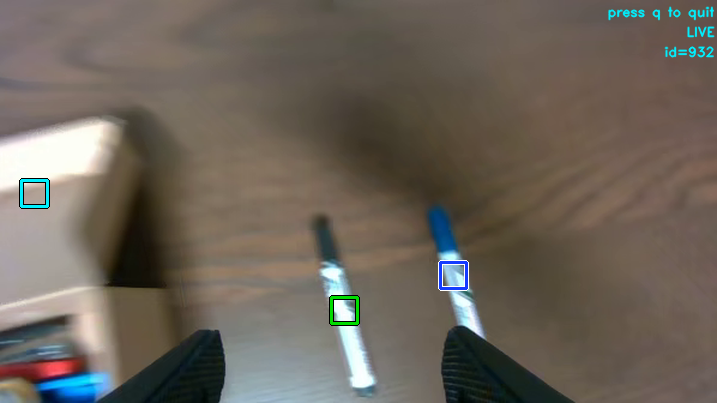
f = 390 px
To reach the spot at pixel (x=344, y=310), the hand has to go right.
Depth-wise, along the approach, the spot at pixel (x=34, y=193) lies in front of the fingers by 0.216m.
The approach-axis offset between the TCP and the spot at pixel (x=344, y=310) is 0.175m.
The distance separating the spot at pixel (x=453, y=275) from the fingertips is 0.249m.
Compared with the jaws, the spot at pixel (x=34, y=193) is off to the left.
